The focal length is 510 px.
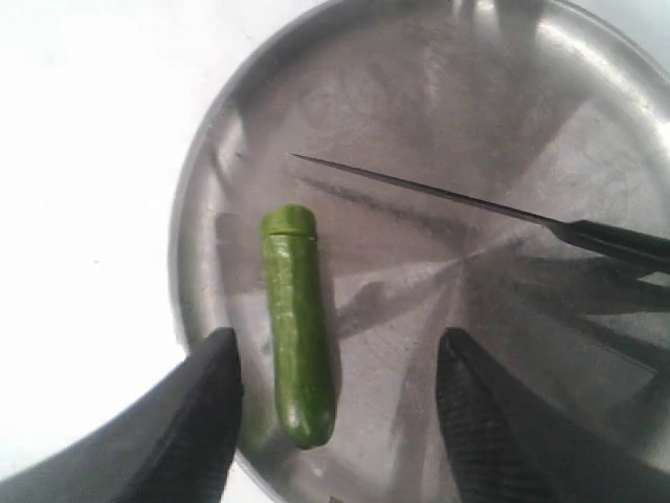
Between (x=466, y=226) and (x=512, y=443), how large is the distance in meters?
0.179

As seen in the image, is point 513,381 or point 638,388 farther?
point 638,388

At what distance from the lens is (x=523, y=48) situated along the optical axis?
261mm

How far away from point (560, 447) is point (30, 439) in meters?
0.230

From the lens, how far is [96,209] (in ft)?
0.794

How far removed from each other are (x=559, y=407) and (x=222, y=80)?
0.221 meters

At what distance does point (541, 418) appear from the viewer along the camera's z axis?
8.0 cm

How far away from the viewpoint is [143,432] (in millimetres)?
76

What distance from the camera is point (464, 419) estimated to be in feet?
0.323

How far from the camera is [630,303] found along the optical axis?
0.242 meters

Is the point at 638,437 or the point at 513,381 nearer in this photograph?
the point at 513,381

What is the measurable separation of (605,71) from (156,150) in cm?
22.7

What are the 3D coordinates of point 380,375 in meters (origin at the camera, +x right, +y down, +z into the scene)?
(0.021, 0.066, 0.232)

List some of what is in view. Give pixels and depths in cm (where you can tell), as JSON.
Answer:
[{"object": "vegetable", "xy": [294, 325]}, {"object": "knife", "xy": [440, 194], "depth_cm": 25.0}]

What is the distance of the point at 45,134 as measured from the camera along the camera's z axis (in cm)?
24.7

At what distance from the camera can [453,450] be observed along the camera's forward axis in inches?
4.18

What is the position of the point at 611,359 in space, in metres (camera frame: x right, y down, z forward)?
(0.127, 0.060, 0.238)

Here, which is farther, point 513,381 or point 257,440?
point 257,440
